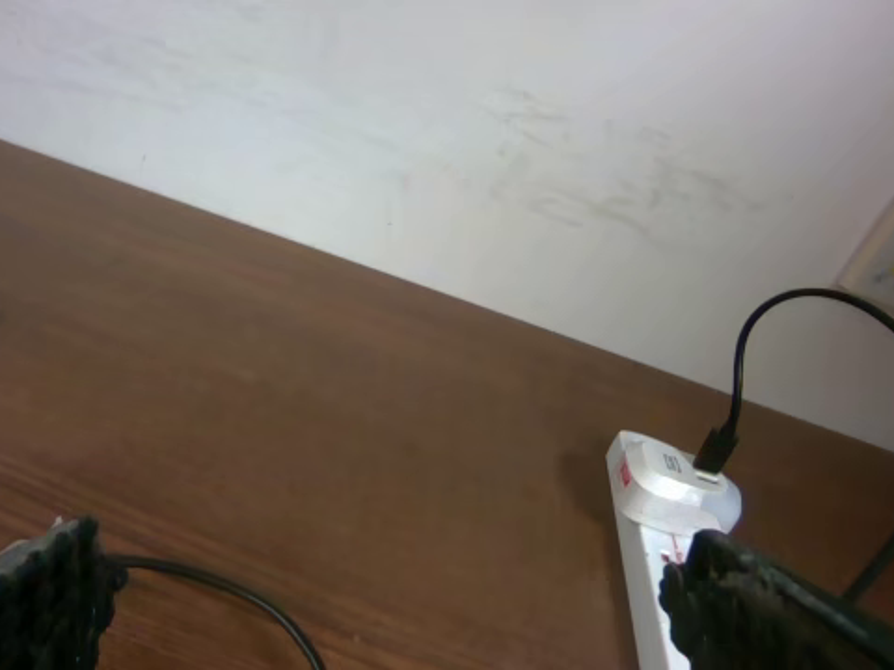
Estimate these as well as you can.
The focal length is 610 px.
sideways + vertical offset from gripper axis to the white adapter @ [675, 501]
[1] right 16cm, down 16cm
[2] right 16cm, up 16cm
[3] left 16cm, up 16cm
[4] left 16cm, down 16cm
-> 1
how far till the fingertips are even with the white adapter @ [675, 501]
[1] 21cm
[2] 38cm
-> 1
